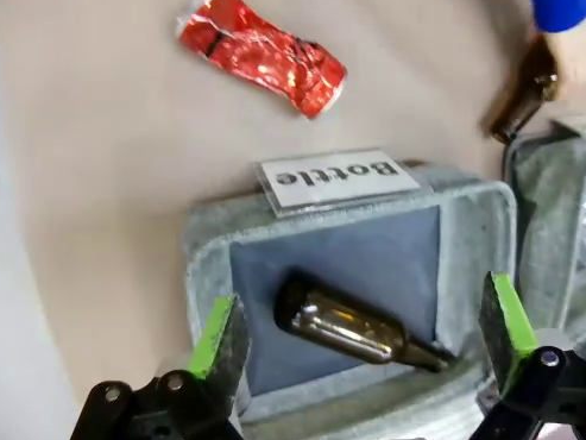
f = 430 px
Prompt: How long do you think the crushed red can located at x=222, y=30 is? Measure in mm.
Response: 125 millimetres.

Prompt: Camera distance of the crushed red can located at x=222, y=30? Measure in mm.
Response: 294 millimetres.

Prompt: How wide must the gripper open to fit around the crushed red can located at x=222, y=30? Measure in mm.
Response: 45 millimetres.

